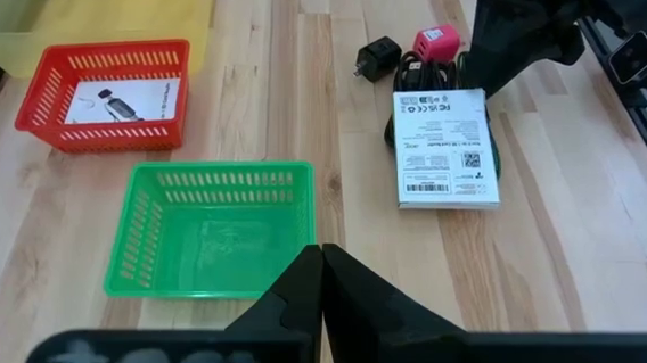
How far must the jaws travel forward to reach the level of the green bin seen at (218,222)?
[1] 41 mm [2] 72 mm [3] 125 mm [4] 219 mm
Answer:
4
Compute the depth of the red basket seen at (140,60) in camera coordinates.
[1] 390 mm [2] 684 mm [3] 1200 mm
Answer:
1
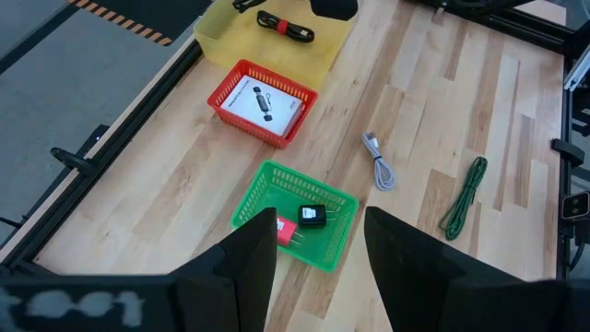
How far must the jaws travel forward to reach the level of the green bin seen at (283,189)?
[1] 177 mm [2] 347 mm [3] 1335 mm [4] 681 mm
Answer:
2
